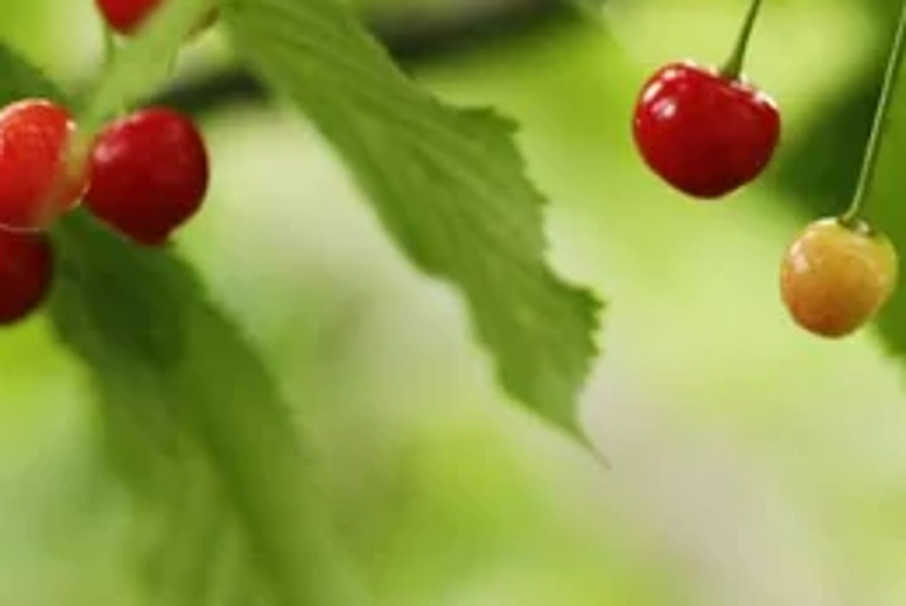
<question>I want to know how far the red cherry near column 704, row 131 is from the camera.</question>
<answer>32.6 centimeters.</answer>
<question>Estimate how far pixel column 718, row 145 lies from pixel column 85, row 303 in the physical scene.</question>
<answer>7.0 centimeters.</answer>
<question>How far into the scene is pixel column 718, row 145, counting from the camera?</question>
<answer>32.6 centimeters.</answer>
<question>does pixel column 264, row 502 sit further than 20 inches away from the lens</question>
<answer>No.</answer>
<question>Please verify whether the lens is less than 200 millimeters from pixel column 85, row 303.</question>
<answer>No.</answer>
